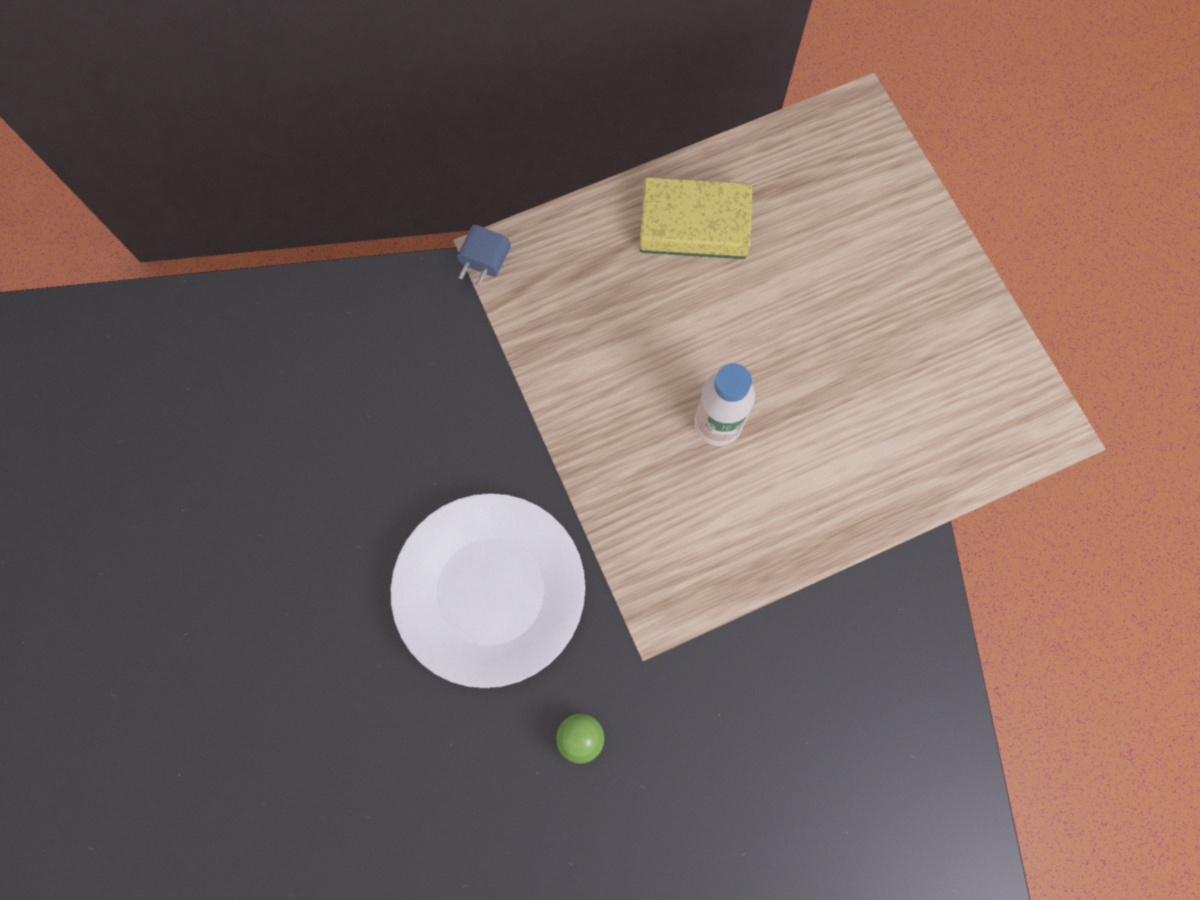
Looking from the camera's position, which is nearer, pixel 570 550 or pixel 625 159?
pixel 570 550

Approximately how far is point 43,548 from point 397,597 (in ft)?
1.088

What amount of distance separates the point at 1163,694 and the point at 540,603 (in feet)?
3.467

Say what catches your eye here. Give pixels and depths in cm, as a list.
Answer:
- charger [483, 252]: 96.0 cm
- sponge [696, 218]: 96.4 cm

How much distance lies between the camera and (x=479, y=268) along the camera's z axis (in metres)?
0.973

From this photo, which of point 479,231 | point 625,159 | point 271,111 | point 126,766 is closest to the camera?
point 126,766

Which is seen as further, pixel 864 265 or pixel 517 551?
pixel 864 265

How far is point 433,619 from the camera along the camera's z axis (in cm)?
88.2

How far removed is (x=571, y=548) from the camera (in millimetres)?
885

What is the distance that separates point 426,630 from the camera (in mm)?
874

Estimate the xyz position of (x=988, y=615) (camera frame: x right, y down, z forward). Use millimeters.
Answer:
(575, 245, 1484)

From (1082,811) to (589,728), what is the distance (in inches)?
36.98

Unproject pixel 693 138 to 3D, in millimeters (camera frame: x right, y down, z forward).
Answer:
(138, -459, 1478)

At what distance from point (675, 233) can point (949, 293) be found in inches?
10.74

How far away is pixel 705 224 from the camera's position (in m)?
0.963

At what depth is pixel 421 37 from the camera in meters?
1.212

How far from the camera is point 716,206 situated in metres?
0.968

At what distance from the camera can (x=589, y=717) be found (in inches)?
33.00
